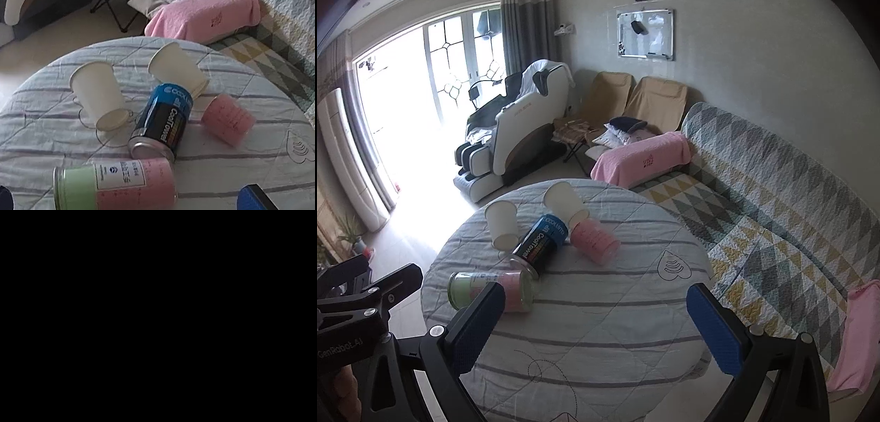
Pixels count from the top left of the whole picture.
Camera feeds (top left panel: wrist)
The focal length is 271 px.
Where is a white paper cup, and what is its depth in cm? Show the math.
Position in the image: (97, 97)
Opposite edges: (86, 64), (111, 130)
Size in pixels = √((111 − 86)² + (130 − 64)²) = 71 px
Real size ≈ 10.5 cm
Distance = focal length × real size ÷ size in pixels = 271 × 10.5 ÷ 71 = 40.1 cm
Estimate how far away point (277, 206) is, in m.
0.32
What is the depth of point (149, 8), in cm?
140.1
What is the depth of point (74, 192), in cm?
27.2
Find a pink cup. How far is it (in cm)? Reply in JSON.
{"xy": [228, 120], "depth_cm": 36.2}
